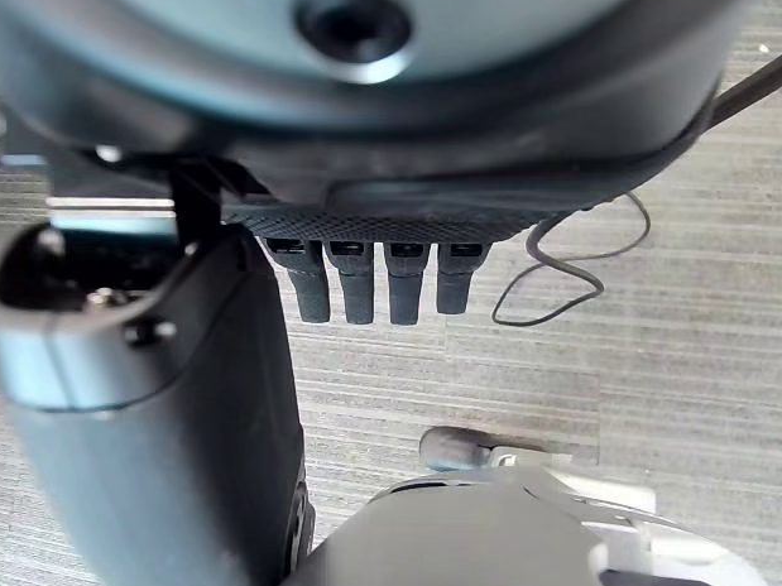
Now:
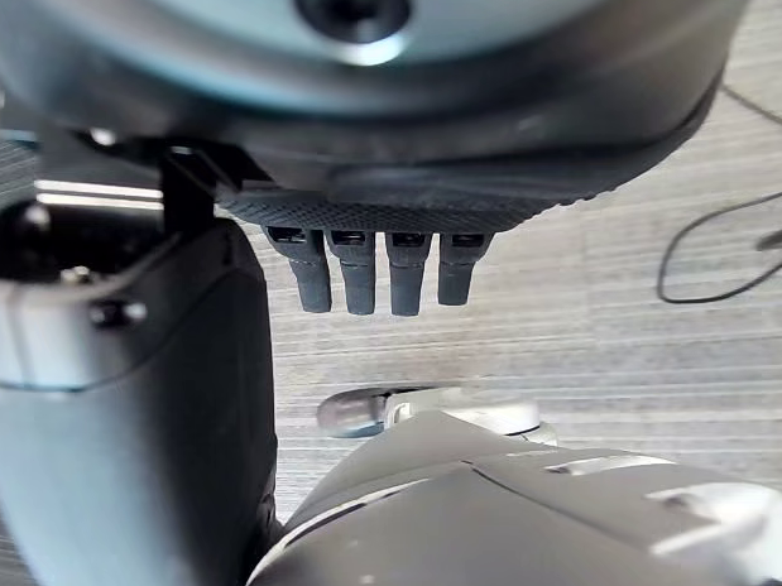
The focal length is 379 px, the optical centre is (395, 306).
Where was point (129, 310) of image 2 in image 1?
moved
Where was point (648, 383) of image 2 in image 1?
[514, 387]
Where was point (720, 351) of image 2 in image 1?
[576, 365]
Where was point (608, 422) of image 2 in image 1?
[475, 419]
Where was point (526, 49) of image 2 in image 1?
on the gripper
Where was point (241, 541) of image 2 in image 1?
on the gripper
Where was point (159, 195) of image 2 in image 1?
moved
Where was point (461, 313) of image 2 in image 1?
hidden
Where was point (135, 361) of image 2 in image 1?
on the gripper
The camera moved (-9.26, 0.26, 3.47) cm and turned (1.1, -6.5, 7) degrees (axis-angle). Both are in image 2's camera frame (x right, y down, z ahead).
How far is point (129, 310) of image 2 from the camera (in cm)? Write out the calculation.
Same point in image 1: it moved, so can't triangulate
Depth ≈ 4.7 cm
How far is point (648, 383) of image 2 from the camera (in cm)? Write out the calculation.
Same point in image 1: (514, 387)
Lens distortion: small
With the camera's turn undone = (514, 387) rotated by (-1.1, 6.5, -7) degrees = (574, 380)
Disparity in x = 574 - 648 = -74 px
Pixels from centre = 574 - 395 = 179 px
Depth = (focal length * move right - pixels from centre * move ahead) / disparity = (379 * (-9.26) - 179 * 3.47) / (-74) = (-3509.54 - 621.13) / (-74) = -4130.67 / (-74) = 55.8 cm
